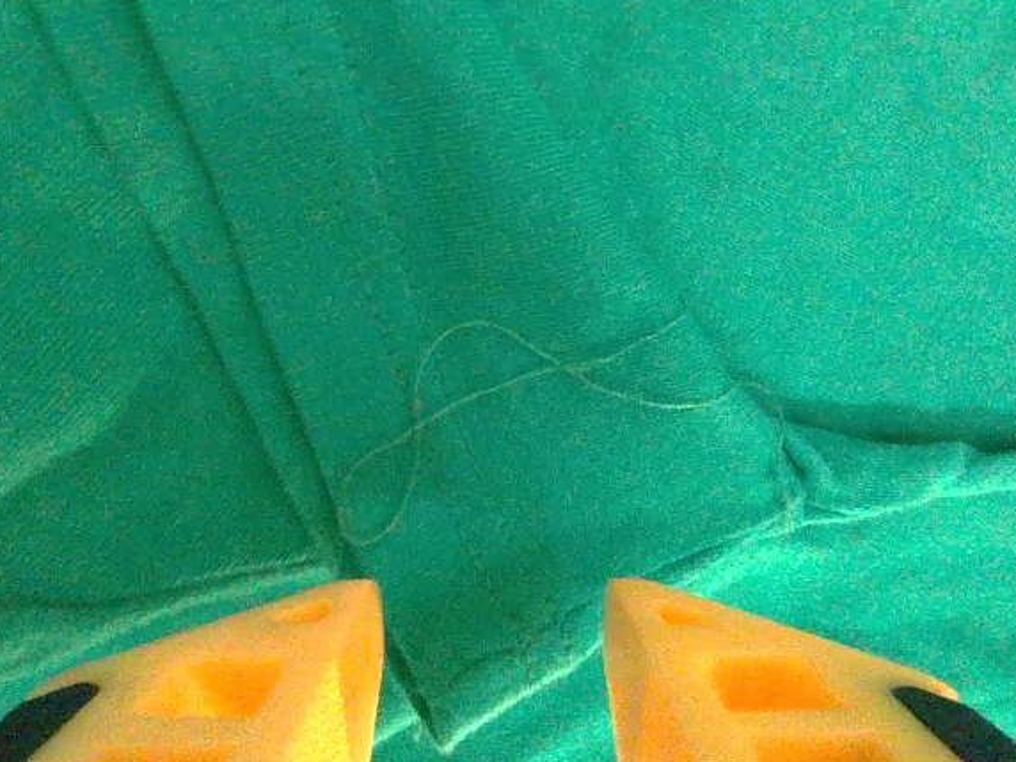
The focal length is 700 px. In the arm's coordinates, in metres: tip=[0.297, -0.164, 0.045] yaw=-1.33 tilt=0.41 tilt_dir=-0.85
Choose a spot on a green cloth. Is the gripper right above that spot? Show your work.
Green cloth: pixel (487, 270)
Spot straight below the gripper: (451, 551)
Error right in the picture ≈ 0.008 m
Error up in the picture ≈ 0.043 m
Picture right, in the arm's axes = (cos(yaw), sin(yaw)) = (cos(-1.33), sin(-1.33)) = (0.238, -0.971)
Picture up, in the arm's axes = (-sin(yaw), cos(yaw)) = (0.971, 0.238)
Move = error right × picture right + error up × picture up = 0.008 × (0.238, -0.971) + 0.043 × (0.971, 0.238) = (0.044, 0.002) m
New position = tip + move = (0.297, -0.164) + (0.044, 0.002) = (0.341, -0.162) m
Distance to move = √(0.044² + 0.002²) = 0.044 m
Lined up (within 0.02 m)? 0.044 ≥ 0.02, so no
